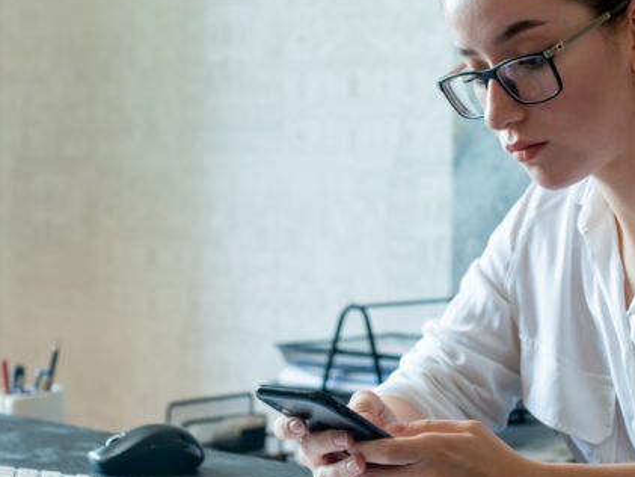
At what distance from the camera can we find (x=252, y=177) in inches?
112

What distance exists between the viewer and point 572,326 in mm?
1371

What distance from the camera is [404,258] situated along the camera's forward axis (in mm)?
2584

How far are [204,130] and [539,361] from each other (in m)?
1.68

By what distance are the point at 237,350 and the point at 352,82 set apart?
69 centimetres

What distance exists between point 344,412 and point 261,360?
6.19ft

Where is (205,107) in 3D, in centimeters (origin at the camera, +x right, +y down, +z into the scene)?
(-26, -31, 294)

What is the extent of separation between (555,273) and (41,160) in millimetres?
2174

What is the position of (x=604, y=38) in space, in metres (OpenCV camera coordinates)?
(0.29, -0.20, 1.23)

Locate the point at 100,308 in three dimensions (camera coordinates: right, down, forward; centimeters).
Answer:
(-55, 18, 319)

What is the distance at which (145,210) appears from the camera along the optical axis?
10.1 ft

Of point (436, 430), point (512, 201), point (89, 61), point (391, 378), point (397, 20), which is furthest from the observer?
point (89, 61)

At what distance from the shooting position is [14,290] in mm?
3407

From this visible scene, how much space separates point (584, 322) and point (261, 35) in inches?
63.7

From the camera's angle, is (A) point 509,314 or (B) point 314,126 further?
(B) point 314,126

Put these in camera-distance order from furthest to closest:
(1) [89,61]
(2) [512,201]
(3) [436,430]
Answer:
(1) [89,61] → (2) [512,201] → (3) [436,430]

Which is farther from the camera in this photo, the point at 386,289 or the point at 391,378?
the point at 386,289

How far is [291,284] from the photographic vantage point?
2.79m

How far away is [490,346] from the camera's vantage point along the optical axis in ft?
4.68

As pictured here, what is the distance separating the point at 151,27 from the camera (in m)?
3.05

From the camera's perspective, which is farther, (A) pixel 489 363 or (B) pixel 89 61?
(B) pixel 89 61

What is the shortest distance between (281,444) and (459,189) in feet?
1.82

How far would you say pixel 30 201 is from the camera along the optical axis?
3348 mm
